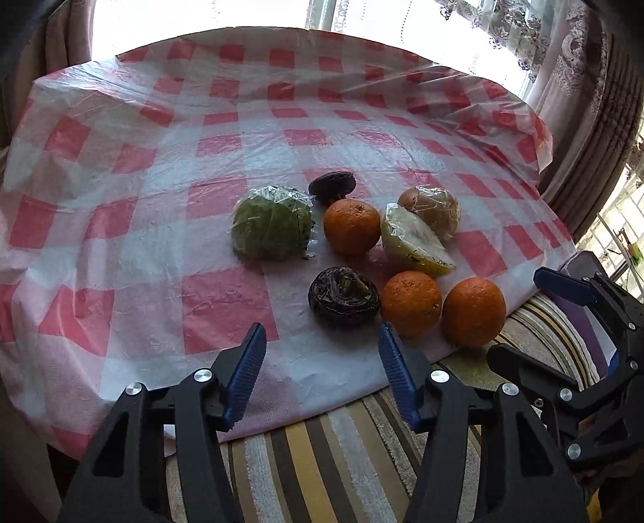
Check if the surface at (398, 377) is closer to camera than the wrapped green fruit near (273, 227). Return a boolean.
true
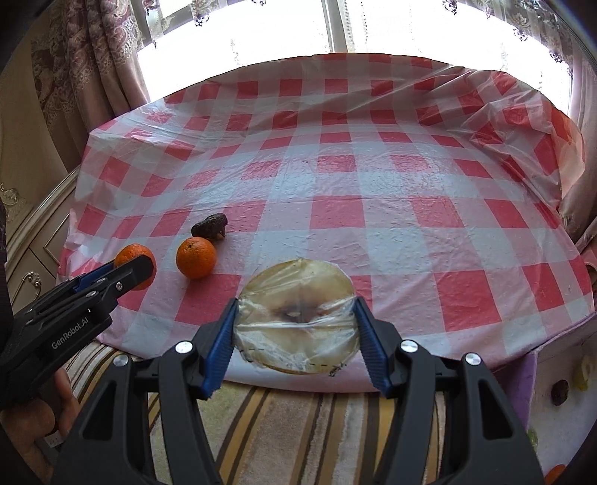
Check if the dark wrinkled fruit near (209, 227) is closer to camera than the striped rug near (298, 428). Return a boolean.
false
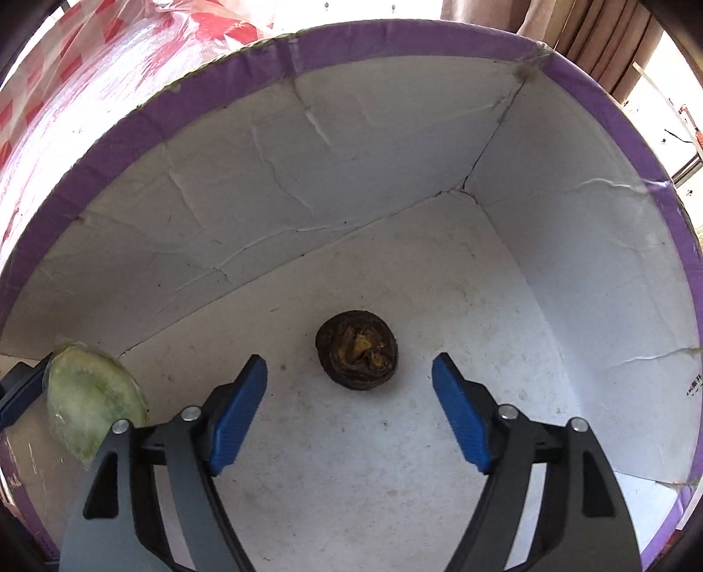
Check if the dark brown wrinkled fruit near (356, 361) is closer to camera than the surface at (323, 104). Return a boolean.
false
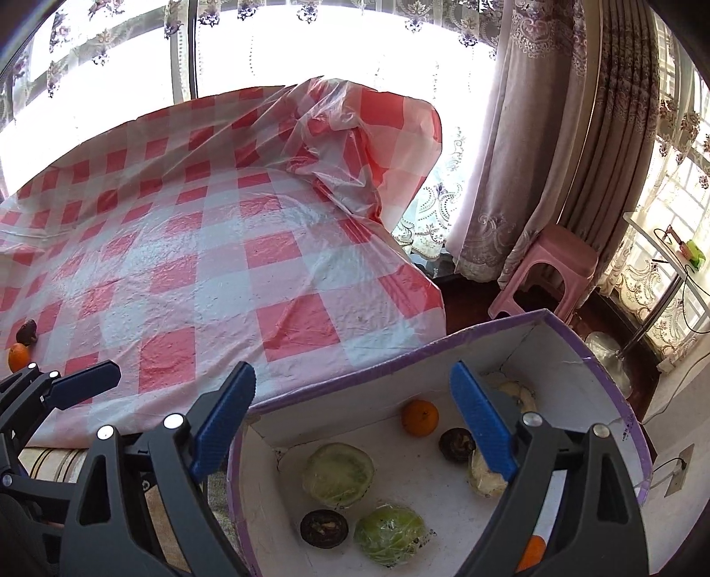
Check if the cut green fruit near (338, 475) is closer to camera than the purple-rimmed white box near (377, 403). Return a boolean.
true
